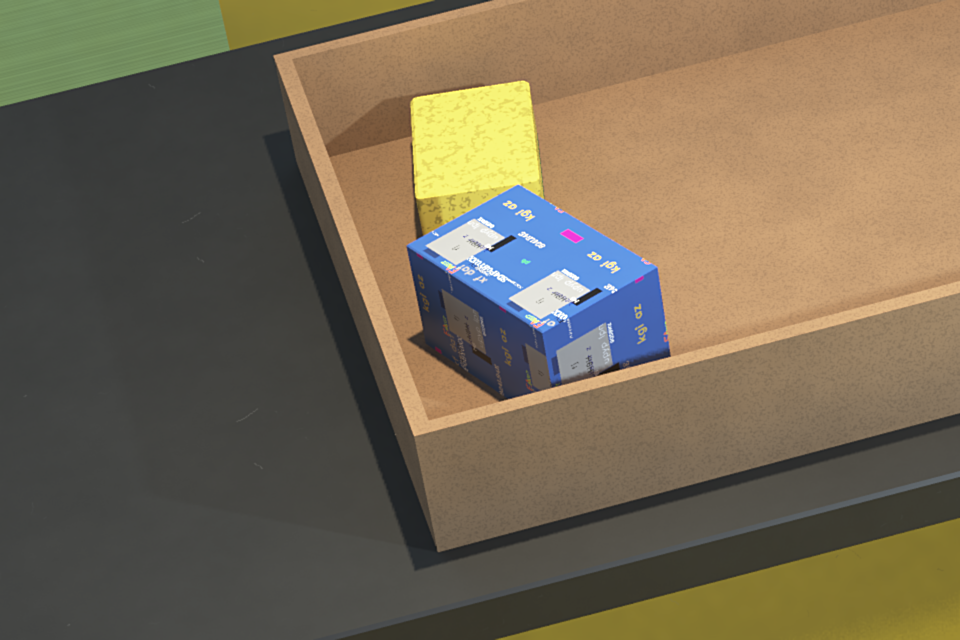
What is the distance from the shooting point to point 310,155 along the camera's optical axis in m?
1.960

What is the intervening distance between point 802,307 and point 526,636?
39.10 inches

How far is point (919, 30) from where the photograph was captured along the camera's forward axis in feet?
6.913

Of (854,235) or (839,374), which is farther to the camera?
(854,235)

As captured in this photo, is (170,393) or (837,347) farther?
(170,393)

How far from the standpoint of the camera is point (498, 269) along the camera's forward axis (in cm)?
184.7

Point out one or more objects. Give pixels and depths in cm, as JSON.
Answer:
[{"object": "sponge", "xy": [472, 149], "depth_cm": 199.9}]

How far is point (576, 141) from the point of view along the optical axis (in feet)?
6.773

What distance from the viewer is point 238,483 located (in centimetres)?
184.7

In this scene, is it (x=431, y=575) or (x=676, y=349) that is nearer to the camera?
(x=431, y=575)

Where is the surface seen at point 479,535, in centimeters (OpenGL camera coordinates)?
(0.0, -11.0, -177.4)

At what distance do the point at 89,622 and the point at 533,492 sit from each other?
0.235 metres

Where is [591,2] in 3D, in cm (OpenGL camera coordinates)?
(6.6, 18.9, -207.5)

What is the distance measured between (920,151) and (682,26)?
0.182m

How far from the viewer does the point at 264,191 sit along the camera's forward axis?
6.817 ft

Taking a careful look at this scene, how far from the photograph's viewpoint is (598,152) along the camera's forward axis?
2.051 m

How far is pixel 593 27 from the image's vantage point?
2.085m

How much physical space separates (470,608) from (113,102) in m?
0.576
